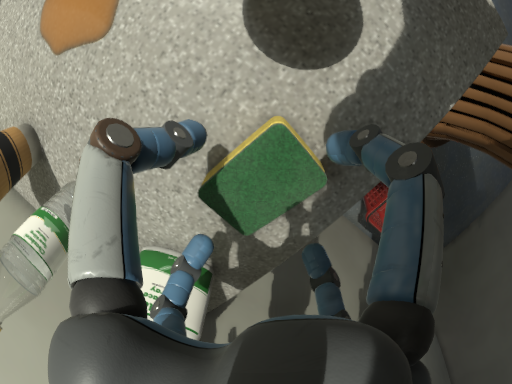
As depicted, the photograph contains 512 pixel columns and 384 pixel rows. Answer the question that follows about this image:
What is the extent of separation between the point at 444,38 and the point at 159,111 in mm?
272

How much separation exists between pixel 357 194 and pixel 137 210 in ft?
0.807

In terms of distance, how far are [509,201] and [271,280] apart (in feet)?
6.783

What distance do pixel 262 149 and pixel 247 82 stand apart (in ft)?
0.189

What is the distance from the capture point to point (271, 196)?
0.618 ft

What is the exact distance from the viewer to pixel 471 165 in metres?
1.080

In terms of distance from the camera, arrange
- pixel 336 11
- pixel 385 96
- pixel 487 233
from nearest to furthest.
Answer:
pixel 336 11 → pixel 385 96 → pixel 487 233

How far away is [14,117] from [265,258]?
40.8cm

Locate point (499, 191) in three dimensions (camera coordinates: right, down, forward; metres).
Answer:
(2.022, -0.004, 1.150)

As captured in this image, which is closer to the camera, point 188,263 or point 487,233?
point 188,263

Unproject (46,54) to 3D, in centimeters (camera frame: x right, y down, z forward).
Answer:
(-23.2, -15.2, 14.6)

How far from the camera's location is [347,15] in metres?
0.133

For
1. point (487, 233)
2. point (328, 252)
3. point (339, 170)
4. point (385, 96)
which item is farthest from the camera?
point (487, 233)

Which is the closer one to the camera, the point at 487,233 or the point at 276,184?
the point at 276,184

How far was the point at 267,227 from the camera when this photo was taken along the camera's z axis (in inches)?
9.77

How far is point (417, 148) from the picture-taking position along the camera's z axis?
0.075 m

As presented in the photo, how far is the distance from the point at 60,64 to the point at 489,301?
2.171m

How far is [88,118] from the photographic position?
189mm

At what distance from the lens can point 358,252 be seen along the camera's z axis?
1.108 metres

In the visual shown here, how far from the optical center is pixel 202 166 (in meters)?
0.213

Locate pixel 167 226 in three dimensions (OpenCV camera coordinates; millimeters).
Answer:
(-105, 41, 258)

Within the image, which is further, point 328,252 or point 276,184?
point 328,252

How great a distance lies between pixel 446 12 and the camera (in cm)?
11.1
